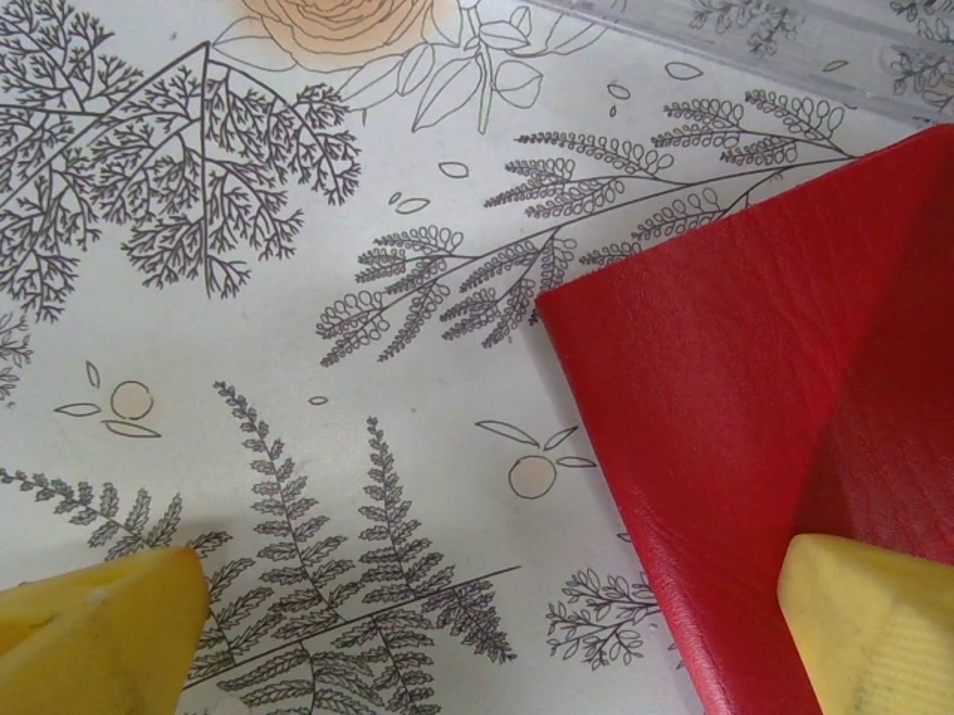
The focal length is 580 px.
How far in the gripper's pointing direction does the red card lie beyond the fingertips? 0.6 inches
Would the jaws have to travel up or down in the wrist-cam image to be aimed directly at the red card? up
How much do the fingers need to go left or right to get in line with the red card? right by 1.7 inches
